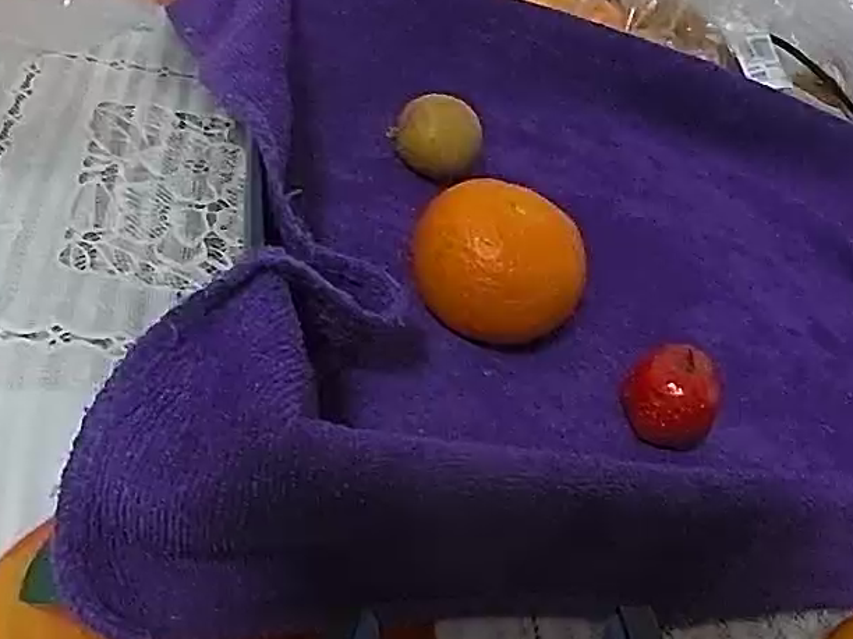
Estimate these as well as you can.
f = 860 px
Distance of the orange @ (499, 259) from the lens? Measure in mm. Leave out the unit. 184
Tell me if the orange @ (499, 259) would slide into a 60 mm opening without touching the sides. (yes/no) Yes.
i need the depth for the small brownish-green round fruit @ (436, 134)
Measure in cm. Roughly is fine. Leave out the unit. 23
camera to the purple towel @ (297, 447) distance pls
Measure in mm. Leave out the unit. 122
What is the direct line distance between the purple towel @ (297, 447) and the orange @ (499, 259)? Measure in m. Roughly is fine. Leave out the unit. 0.08
